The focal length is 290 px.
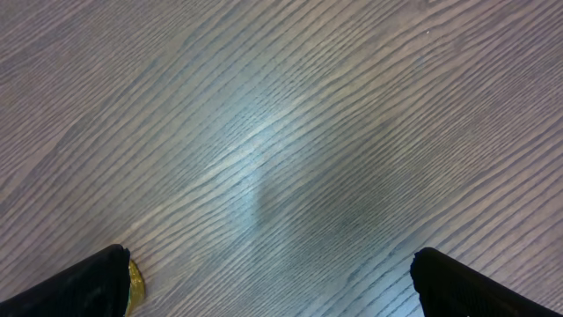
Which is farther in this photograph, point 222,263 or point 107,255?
point 222,263

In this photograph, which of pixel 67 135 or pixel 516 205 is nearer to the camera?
pixel 516 205

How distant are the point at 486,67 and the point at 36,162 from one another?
453 mm

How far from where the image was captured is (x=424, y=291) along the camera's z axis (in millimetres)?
91

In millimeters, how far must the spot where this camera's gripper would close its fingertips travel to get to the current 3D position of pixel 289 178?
180

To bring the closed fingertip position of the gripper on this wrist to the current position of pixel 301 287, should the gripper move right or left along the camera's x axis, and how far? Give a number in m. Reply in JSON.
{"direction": "right", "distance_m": 0.022}

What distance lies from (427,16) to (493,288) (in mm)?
277

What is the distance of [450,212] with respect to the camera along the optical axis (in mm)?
264

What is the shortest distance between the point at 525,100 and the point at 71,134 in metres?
0.442

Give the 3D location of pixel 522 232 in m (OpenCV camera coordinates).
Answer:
(0.225, 0.070, 0.260)

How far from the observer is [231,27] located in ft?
0.920

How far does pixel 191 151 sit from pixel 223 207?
0.063 meters

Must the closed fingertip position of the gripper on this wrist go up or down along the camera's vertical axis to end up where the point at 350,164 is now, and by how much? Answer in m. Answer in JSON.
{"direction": "up", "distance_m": 0.028}

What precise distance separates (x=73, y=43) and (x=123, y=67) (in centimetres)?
6.0

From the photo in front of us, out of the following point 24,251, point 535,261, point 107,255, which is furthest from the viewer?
point 24,251

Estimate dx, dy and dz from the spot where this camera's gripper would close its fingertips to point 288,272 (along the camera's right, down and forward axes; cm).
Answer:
(1.0, 7.5, 17.8)

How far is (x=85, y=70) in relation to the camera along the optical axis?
0.948 feet

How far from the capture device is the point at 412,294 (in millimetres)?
265

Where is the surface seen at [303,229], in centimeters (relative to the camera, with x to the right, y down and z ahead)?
(2.4, 6.9, 27.2)

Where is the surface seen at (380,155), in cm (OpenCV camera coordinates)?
(9.6, -0.2, 26.9)

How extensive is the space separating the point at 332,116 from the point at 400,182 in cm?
9.0

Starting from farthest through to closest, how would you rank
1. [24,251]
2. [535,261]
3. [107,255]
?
[24,251] → [535,261] → [107,255]

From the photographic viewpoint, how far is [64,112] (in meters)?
0.290

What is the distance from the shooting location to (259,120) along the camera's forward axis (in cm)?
27.7

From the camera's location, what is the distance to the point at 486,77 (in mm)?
265

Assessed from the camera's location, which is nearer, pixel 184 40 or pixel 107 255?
pixel 107 255

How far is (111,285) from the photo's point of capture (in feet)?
0.268
